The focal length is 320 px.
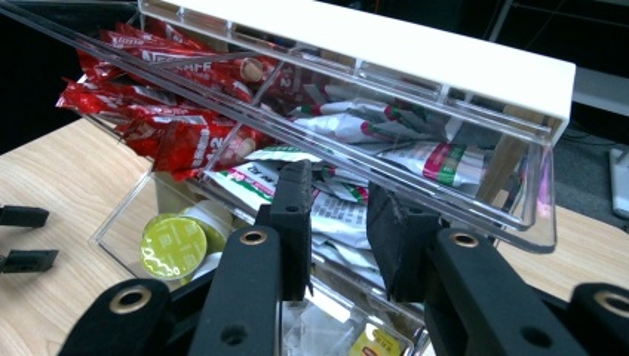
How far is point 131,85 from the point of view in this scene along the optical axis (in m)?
0.182

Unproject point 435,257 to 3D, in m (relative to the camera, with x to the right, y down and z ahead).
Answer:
(0.027, 0.018, 0.072)

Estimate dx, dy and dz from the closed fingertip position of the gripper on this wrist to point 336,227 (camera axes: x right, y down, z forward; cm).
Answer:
(0.1, 1.5, 2.5)

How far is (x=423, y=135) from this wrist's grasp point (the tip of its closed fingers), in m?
0.070

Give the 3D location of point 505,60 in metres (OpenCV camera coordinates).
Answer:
(0.097, -0.060, 0.162)

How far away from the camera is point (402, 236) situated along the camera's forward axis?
0.255ft

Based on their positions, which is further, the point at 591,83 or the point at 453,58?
the point at 591,83

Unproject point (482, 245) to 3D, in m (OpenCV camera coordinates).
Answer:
(0.036, 0.015, 0.069)

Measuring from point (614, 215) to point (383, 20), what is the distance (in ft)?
5.289

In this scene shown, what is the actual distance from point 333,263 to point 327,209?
0.029m

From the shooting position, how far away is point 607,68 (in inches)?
58.10

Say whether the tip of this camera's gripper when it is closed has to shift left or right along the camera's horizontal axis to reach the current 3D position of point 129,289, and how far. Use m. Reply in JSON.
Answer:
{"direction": "left", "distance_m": 0.043}

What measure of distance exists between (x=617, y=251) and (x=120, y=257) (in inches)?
21.17

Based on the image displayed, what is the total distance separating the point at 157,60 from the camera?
0.616 feet

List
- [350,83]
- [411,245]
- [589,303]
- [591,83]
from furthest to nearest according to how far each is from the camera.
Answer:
[591,83] > [350,83] > [411,245] > [589,303]

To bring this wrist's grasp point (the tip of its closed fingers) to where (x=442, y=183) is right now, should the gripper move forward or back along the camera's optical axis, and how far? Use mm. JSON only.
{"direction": "forward", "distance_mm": 30}

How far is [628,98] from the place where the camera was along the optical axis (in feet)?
4.537

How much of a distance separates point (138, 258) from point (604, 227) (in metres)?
0.537

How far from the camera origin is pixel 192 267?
10.22 inches

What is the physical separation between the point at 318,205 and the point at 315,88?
0.265 ft

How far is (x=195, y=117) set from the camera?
0.173 metres

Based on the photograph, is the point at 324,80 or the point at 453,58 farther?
the point at 324,80

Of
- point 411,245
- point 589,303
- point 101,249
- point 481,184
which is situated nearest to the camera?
point 589,303

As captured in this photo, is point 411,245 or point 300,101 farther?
point 300,101

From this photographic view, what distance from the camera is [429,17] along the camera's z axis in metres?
1.476

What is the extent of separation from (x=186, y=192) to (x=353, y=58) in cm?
20.3

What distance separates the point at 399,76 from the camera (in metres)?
0.154
